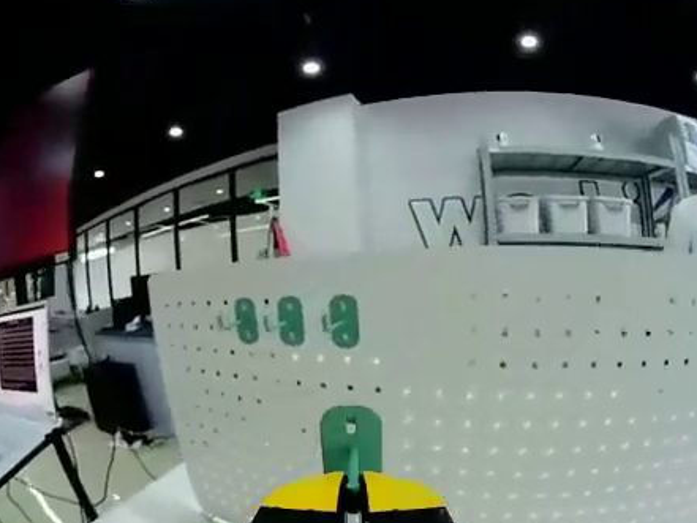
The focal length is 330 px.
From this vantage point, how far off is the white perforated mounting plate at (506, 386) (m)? Approx. 0.23 m
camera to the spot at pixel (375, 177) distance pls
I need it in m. Approx. 2.79 m
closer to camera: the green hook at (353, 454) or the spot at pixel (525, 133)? The green hook at (353, 454)
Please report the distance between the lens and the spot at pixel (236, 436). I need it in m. Approx. 0.33 m
